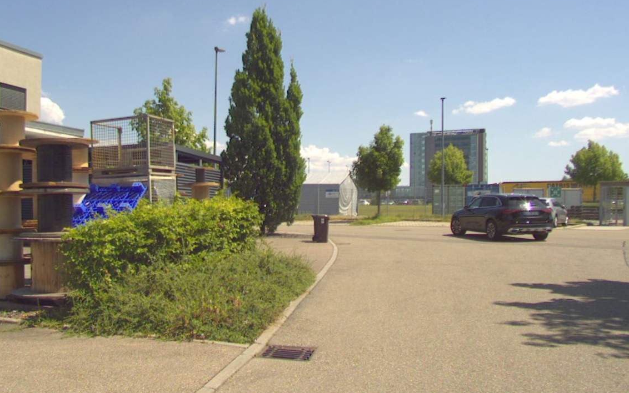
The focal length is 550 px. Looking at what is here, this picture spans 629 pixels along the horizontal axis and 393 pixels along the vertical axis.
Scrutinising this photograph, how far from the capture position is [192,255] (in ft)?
26.5

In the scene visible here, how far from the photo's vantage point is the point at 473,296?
8364mm

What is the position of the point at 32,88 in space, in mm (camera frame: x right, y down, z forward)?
(-13852, -5209, 25626)

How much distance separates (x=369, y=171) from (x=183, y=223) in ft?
95.1

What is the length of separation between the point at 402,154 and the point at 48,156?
30108 millimetres

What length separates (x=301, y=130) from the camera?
23522 millimetres

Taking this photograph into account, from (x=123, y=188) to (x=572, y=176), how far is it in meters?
82.0

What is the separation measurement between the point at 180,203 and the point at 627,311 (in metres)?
5.96

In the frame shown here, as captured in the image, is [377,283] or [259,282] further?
[377,283]

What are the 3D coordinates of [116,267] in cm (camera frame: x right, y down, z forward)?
(-249, 88, 669)

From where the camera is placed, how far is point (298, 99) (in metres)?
22.9

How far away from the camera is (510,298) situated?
826cm

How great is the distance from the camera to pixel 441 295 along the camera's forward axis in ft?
27.8

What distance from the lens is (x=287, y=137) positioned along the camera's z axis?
22.4 m

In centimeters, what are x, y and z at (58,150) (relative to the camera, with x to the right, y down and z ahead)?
(-364, -65, 747)

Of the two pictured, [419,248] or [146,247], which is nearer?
[146,247]

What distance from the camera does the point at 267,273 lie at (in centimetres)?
854

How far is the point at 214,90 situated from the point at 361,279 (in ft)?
54.2

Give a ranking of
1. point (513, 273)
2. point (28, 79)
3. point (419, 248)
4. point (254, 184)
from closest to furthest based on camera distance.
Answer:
point (513, 273), point (419, 248), point (254, 184), point (28, 79)

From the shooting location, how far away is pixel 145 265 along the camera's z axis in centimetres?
714

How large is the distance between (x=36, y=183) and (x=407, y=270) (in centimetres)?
728

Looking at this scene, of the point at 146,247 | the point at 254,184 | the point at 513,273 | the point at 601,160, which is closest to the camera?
the point at 146,247

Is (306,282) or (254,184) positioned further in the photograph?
(254,184)
